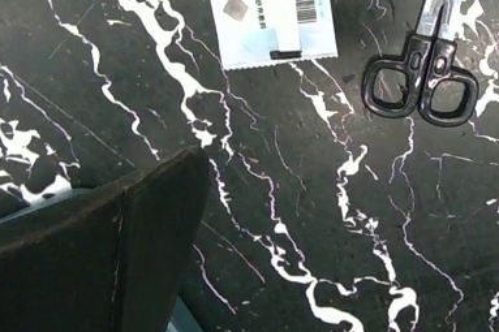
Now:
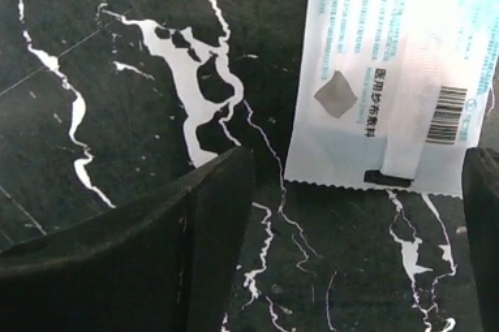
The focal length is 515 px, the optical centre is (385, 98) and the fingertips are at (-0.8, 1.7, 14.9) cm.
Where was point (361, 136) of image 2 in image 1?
[258, 29]
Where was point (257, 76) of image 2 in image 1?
[188, 8]
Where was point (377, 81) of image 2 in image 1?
out of view
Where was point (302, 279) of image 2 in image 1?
[257, 136]
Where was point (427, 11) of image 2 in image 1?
out of view
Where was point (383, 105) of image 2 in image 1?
[264, 6]
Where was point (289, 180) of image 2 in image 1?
[227, 69]
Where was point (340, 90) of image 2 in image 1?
[237, 3]
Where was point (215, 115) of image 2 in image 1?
[172, 38]
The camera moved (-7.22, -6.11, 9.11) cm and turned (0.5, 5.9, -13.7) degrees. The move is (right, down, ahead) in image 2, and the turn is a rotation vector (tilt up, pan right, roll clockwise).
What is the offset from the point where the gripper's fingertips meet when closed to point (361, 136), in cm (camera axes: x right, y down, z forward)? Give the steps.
Match in image 1: (258, 29)
Lens distortion: small
Corrected for the turn = (258, 29) rotated by (-0.5, -5.9, 13.7) degrees = (221, -4)
Parallax in x = 221 - 361 = -140 px
Pixels from centre = 221 - 385 = -164 px
Depth = (focal length × move right - pixels from centre × move ahead) / parallax = (515 × (-7.22) - (-164) × 9.11) / (-140) = (-3718.3 - (-1494.04)) / (-140) = -2224.26 / (-140) = 15.9 cm
Right of the camera = (x - centre x) × depth / focal length = (361 - 385) × 15.9 / 515 = -0.7 cm
Down from the camera = (y - centre y) × depth / focal length = (136 - 98) × 15.9 / 515 = 1.2 cm
Offset = (right, down, depth) - fingertips = (-0.7, 1.2, 15.9) - (-0.8, 1.7, 14.9) = (0.1, -0.5, 1.0) cm
Would closing now pinch that exact spot? maybe
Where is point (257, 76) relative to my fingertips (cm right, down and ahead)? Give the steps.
Match in image 1: (188, 8)
Lens distortion: small
Corrected for the turn = (188, 8) rotated by (-0.5, -5.9, 13.7) degrees = (154, -44)
Parallax in y = -44 - 76 = -120 px
Pixels from centre = -44 - 98 = -142 px
Depth = (focal length × move down - pixels from centre × move ahead) / parallax = (515 × (-6.11) - (-142) × 9.11) / (-120) = (-3146.65 - (-1293.62)) / (-120) = -1853.03 / (-120) = 15.4 cm
Right of the camera = (x - centre x) × depth / focal length = (257 - 385) × 15.4 / 515 = -3.8 cm
Down from the camera = (y - centre y) × depth / focal length = (76 - 98) × 15.4 / 515 = -0.7 cm
Offset = (right, down, depth) - fingertips = (-3.8, -0.7, 15.4) - (-0.8, 1.7, 14.9) = (-3.0, -2.4, 0.5) cm
Would closing now pinch that exact spot? no
